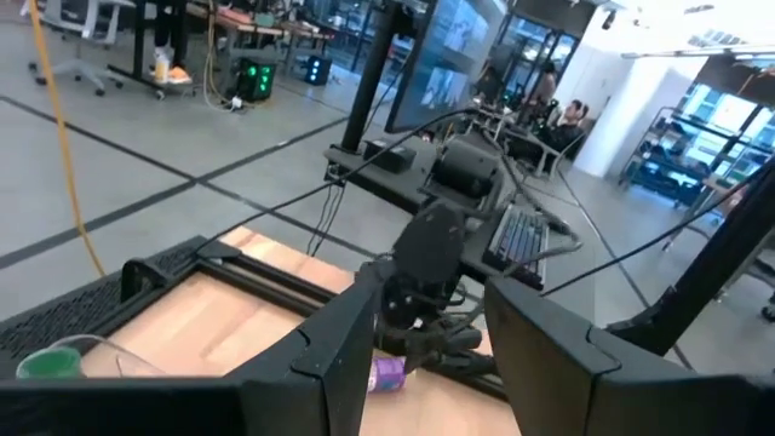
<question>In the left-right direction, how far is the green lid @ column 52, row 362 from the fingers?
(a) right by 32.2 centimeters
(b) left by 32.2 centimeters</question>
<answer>(b)</answer>
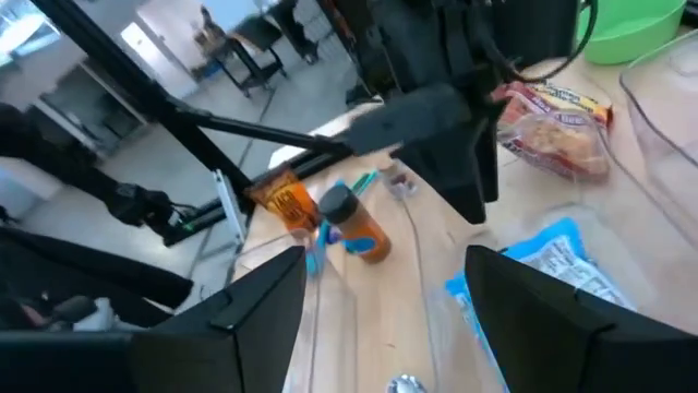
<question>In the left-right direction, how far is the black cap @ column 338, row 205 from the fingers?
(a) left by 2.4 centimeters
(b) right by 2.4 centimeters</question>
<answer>(a)</answer>
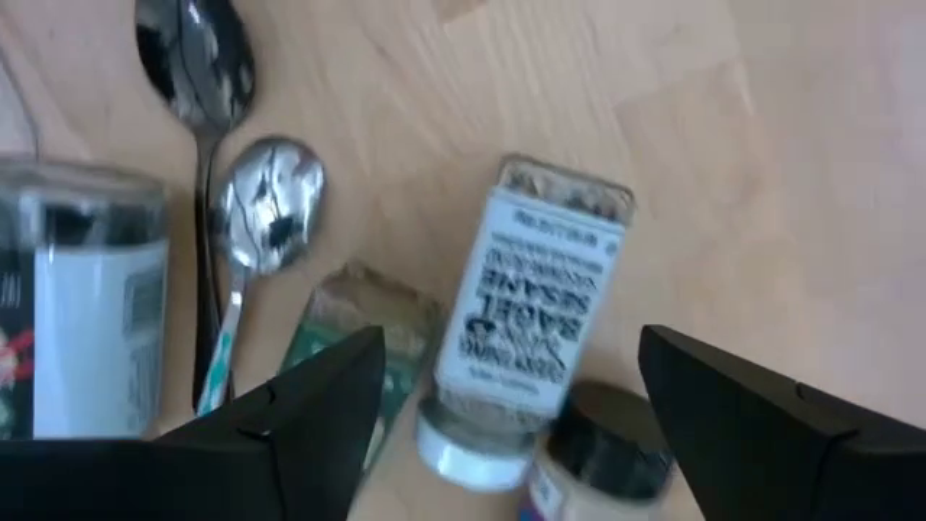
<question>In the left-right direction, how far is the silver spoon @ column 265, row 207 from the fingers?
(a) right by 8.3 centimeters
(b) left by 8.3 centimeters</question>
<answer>(b)</answer>
